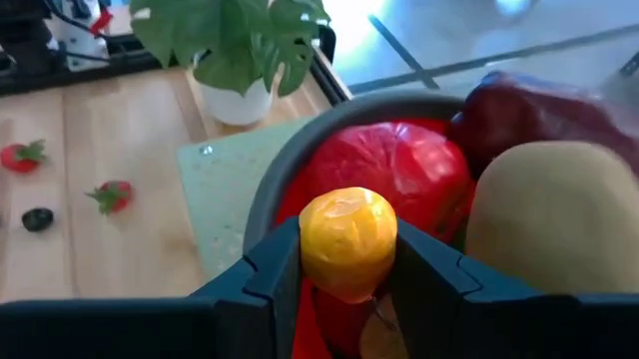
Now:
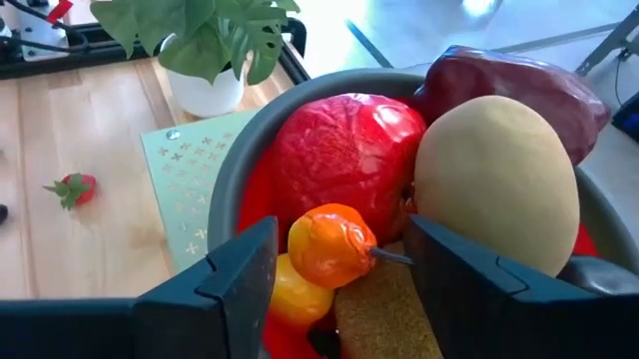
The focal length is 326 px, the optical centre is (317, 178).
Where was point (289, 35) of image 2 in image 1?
[318, 41]
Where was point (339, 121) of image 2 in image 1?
[378, 157]
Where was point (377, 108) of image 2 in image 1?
[416, 144]
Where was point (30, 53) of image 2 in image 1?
[74, 63]
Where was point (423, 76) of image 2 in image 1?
[461, 101]
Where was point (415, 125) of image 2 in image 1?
[456, 163]
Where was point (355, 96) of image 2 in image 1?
[394, 129]
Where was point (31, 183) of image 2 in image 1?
[73, 189]
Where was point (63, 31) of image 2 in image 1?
[103, 41]
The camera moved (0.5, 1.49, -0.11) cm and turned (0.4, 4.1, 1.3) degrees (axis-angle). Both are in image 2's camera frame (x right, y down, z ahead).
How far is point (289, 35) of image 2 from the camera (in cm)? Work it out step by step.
Same point in image 1: (318, 41)
Lens distortion: small
Without the rotation = (318, 41) rotated by (-0.4, -4.1, -1.3) degrees = (292, 44)
Disparity in y = 44 - 35 = 9 px, too small to triangulate
Depth by eye ~ 55.2 cm
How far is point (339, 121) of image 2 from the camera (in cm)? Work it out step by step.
Same point in image 1: (378, 157)
Lens distortion: small
Without the rotation = (378, 157) rotated by (-0.4, -4.1, -1.3) degrees = (354, 158)
Disparity in y = 158 - 121 = 37 px
Pixels from centre = 158 - 178 = -20 px
Depth = (focal length * move down - pixels from centre * move ahead) / disparity = (326 * 1.49 - (-20) * (-0.11)) / 37 = (485.74 - 2.2) / 37 = 483.54 / 37 = 13.1 cm
